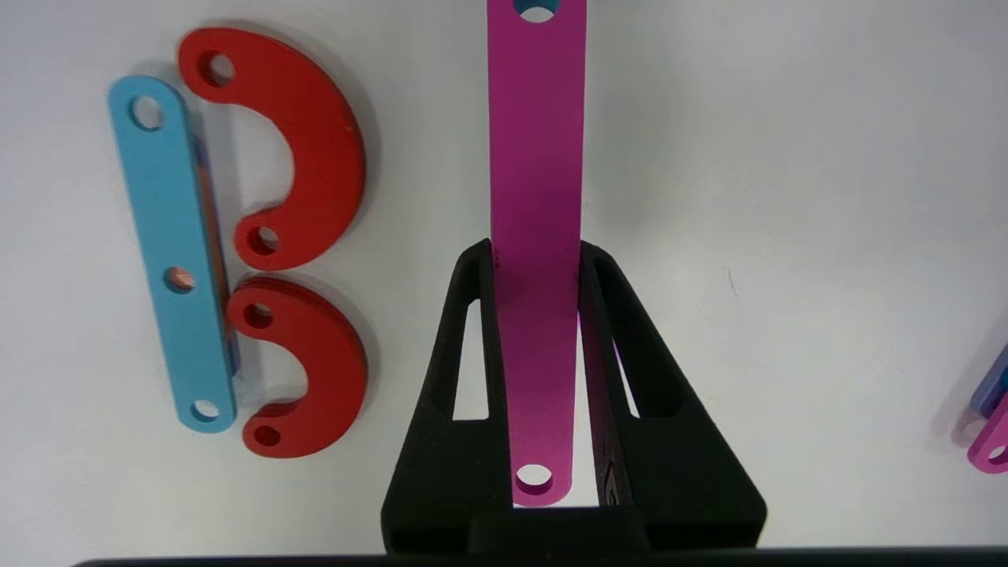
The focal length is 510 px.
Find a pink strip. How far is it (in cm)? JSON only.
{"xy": [535, 157], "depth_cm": 11.2}
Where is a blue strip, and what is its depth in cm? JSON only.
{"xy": [174, 261], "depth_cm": 15.6}
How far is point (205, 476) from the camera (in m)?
0.20
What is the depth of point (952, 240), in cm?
17.3
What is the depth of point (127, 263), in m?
0.17
